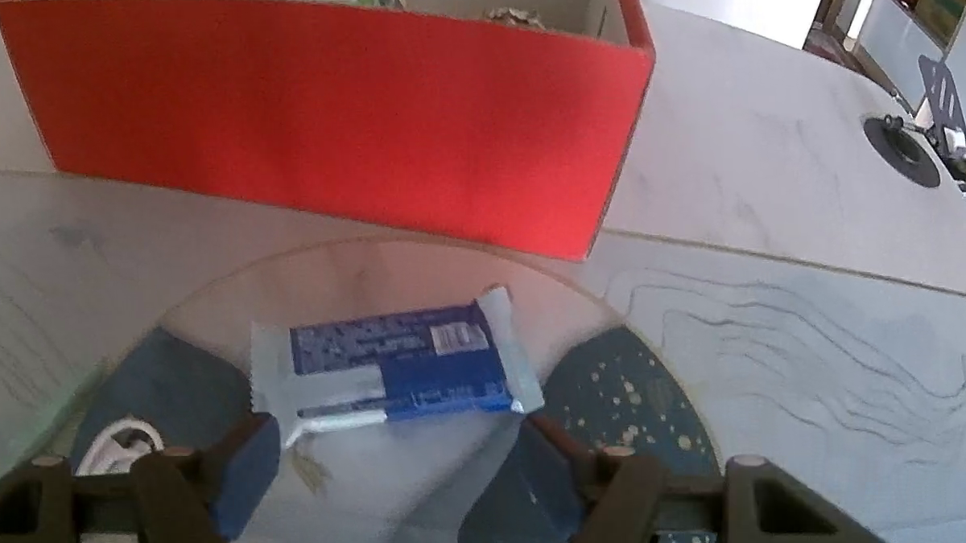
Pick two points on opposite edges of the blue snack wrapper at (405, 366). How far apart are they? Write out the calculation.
Real size ≈ 9.7 cm
Edge pixels: (252, 390), (522, 348)
Size in pixels = √((522 − 252)² + (390 − 348)²) = 273 px
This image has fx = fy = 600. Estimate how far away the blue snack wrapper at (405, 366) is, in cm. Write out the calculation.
Distance = focal length × real size ÷ size in pixels = 600 × 9.7 ÷ 273 = 21.3 cm
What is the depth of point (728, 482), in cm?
7.7
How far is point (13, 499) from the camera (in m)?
0.071
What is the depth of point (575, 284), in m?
0.250
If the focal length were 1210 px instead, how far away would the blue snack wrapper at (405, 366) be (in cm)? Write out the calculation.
Distance = focal length × real size ÷ size in pixels = 1210 × 9.7 ÷ 273 = 43.0 cm
